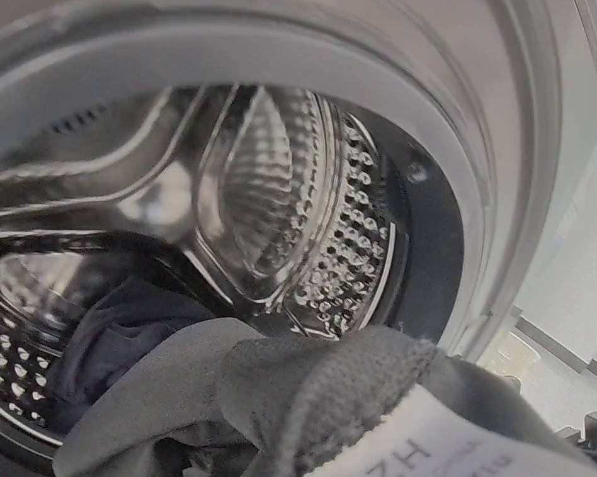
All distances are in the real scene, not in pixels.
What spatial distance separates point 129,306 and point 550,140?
394mm

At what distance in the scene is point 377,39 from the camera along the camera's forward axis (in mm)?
87

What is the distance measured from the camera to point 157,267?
38.0 centimetres

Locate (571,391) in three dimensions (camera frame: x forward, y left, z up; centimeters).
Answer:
(132.5, -149.8, -82.6)

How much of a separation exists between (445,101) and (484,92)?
0.030m

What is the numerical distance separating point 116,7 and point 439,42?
100 millimetres

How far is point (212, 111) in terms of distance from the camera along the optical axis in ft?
1.129

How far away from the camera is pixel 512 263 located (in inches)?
8.50

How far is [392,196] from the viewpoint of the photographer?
195 millimetres

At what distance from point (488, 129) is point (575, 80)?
3.40 inches

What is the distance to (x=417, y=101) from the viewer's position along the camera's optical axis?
101 mm

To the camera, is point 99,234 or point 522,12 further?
point 99,234

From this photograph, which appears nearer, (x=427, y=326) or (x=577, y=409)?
(x=427, y=326)

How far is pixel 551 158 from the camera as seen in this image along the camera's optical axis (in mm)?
170

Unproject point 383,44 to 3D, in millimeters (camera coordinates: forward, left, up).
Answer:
(88, -25, 59)

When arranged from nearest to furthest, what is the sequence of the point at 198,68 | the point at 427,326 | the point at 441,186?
the point at 198,68, the point at 441,186, the point at 427,326

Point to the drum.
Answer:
(263, 191)

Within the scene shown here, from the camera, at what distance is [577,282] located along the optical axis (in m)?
1.700
